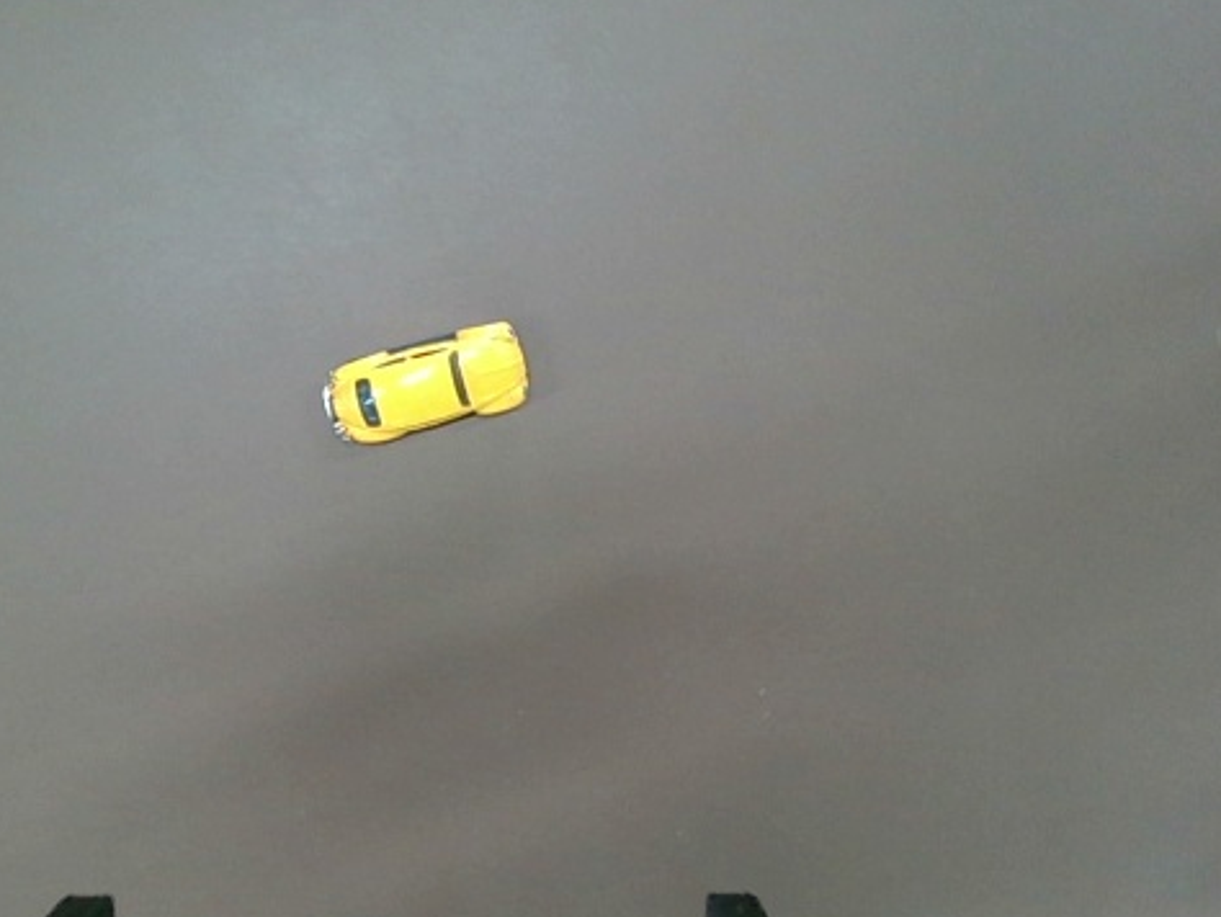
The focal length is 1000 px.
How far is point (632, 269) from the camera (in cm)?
54.9
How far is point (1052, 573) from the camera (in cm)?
60.9
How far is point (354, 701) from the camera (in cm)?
59.1
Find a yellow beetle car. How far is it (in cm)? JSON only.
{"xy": [444, 379], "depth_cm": 52.3}
